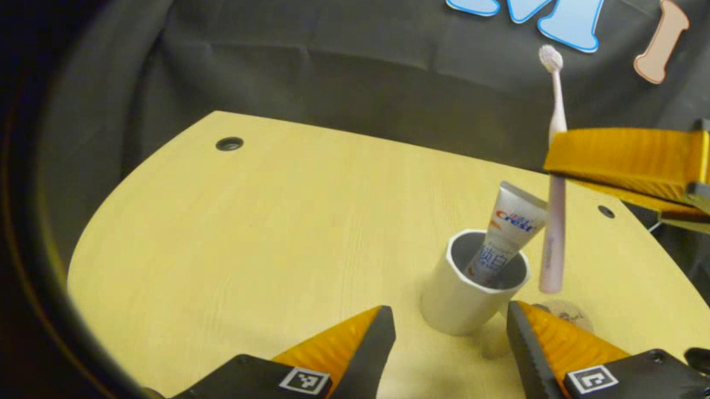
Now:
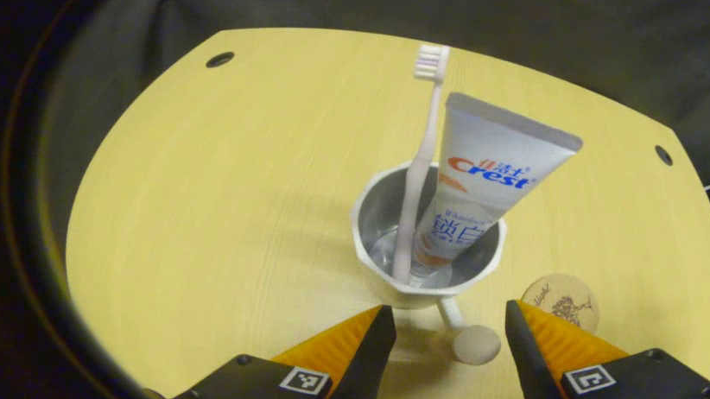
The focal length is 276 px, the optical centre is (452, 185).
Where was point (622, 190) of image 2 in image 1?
[581, 242]
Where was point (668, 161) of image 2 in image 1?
[611, 215]
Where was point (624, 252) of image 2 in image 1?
[596, 283]
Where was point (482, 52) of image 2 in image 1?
[453, 150]
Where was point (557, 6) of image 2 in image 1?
[511, 107]
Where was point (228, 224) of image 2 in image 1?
[296, 292]
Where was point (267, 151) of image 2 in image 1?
[315, 233]
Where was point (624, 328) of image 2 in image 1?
[617, 331]
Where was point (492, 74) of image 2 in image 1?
[466, 169]
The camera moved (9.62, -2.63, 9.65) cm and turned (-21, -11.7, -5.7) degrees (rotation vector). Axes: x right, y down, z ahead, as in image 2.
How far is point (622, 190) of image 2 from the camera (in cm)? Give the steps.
Match in image 1: (581, 242)
Lens distortion: too large to triangulate
Depth ~ 36.3 cm
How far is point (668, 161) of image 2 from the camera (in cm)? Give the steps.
Match in image 1: (611, 215)
Lens distortion: too large to triangulate
Depth ~ 46.7 cm
